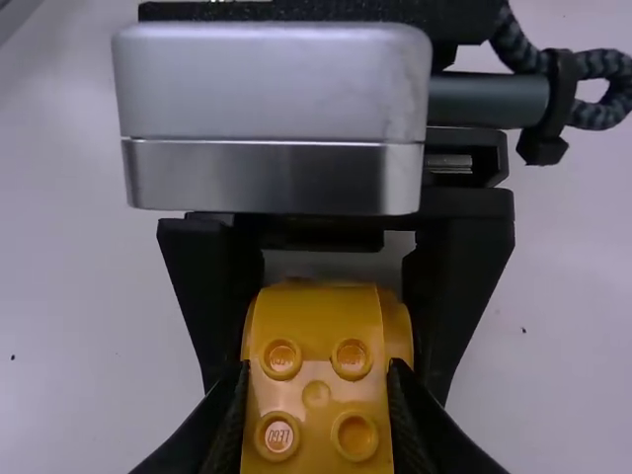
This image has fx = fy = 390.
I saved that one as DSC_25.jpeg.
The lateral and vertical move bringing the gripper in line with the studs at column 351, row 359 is 0.7 cm right and 0.8 cm up.
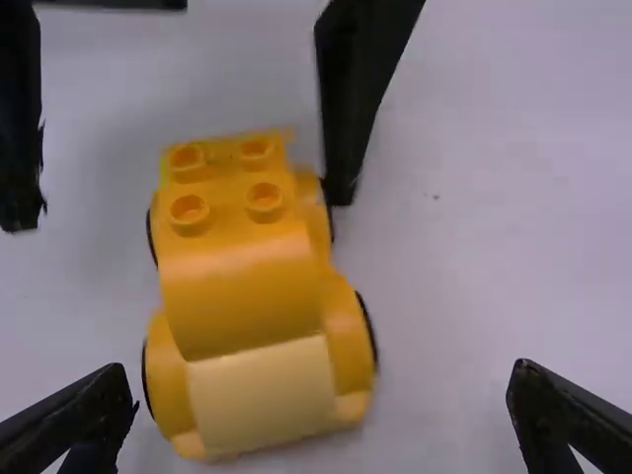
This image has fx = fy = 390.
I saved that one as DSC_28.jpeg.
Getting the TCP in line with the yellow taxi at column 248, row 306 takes 1.5 cm left and 2.5 cm up.
